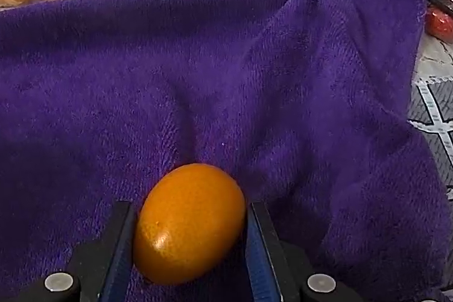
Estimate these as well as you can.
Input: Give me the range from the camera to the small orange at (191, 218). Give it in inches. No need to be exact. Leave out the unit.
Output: 4
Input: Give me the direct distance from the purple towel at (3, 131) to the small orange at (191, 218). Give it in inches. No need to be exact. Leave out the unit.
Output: 5
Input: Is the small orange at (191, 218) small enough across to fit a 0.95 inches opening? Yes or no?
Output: No
